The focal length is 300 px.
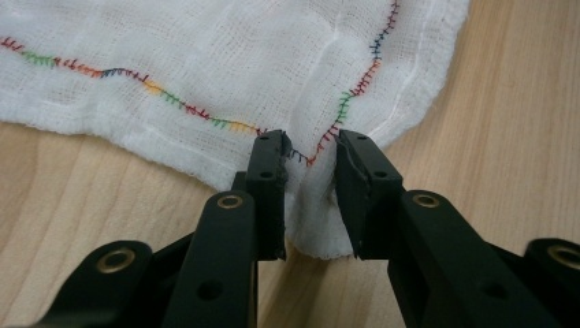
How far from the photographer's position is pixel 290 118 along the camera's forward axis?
0.106 m

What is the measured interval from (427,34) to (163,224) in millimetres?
118

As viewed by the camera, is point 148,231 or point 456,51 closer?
point 148,231

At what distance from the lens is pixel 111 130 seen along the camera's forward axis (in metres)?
0.113

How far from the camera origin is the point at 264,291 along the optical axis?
0.098 m

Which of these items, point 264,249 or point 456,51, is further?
point 456,51

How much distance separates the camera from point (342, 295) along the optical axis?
0.099 metres

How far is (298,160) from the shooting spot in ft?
0.329

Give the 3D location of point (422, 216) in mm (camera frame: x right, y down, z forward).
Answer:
(30, 12, 66)

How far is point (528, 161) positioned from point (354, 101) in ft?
0.263

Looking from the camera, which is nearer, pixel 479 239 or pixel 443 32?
pixel 479 239

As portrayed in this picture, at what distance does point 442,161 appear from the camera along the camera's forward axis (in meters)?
0.119

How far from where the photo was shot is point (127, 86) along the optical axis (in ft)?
0.387

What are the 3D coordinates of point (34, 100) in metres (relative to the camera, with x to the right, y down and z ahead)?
(-0.100, -0.025, 0.116)

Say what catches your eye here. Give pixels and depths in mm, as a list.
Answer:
- cloth [240,62]: 113 mm

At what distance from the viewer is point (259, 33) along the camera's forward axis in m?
0.118

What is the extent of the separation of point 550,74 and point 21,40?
23.4 cm
